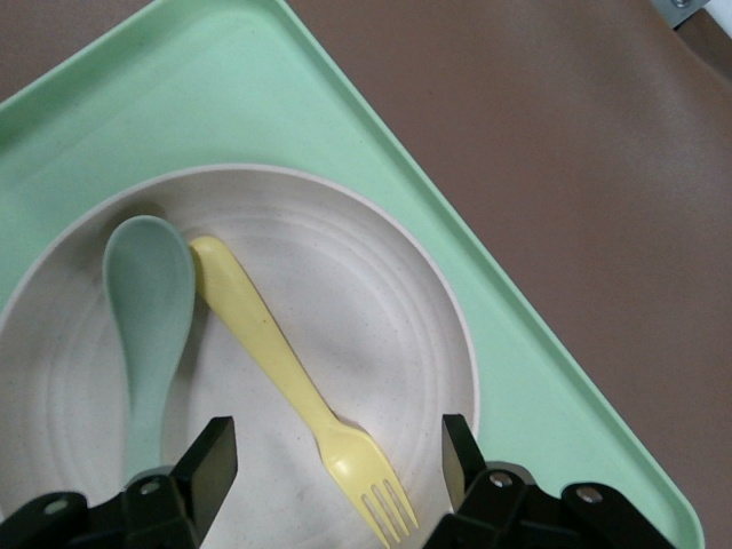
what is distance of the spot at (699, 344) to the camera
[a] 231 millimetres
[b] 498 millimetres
[a] 231 millimetres

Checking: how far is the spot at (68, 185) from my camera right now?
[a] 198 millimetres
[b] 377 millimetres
[a] 198 millimetres

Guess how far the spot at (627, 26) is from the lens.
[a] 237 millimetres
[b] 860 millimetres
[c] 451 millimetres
[a] 237 millimetres

